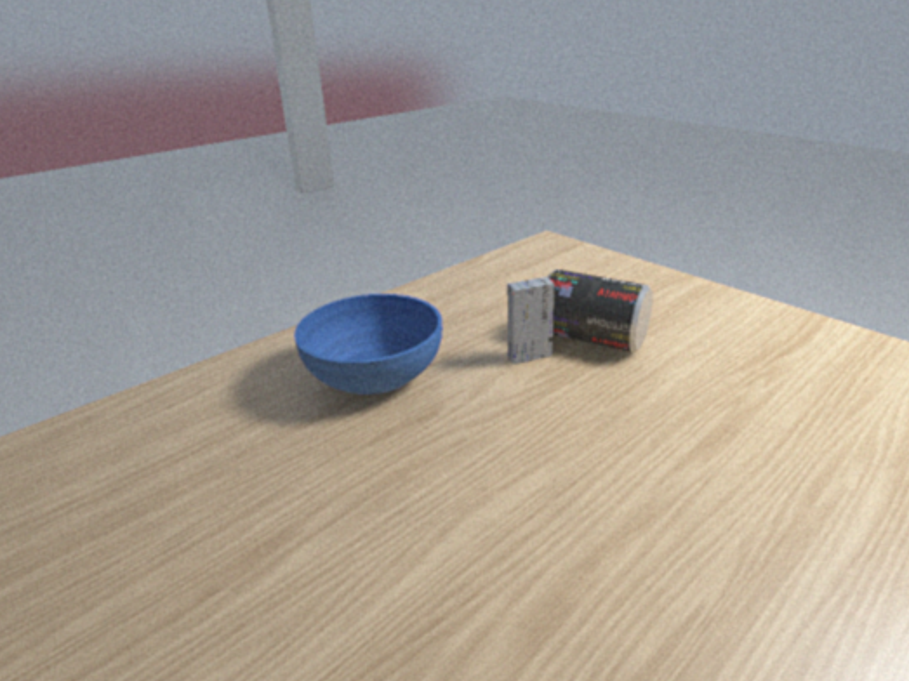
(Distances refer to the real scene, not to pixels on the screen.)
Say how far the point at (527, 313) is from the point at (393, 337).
153 millimeters

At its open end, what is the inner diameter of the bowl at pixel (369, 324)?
135 millimeters

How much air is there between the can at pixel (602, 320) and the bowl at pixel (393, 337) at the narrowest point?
110 millimeters

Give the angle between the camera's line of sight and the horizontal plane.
29 degrees

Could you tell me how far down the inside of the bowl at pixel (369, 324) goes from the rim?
53 millimeters

